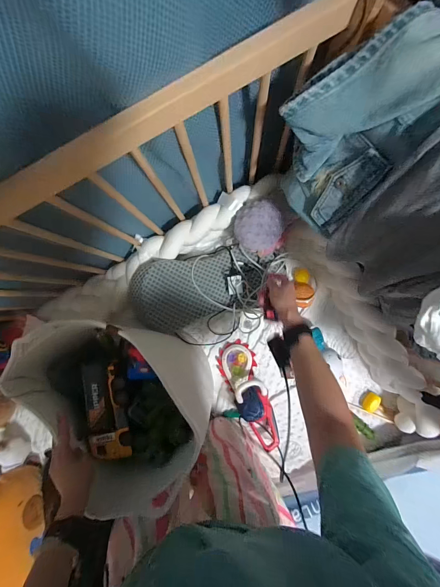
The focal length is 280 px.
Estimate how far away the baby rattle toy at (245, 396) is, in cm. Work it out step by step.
Opposite edges: (229, 342), (268, 452)
True size ≈ 32.2 cm
Size in the image = √((268 − 229)² + (452 − 342)²) = 117 px
Distance from the camera = focal length × true size / size in the image = 280 × 32.2 / 117 = 77.1 cm
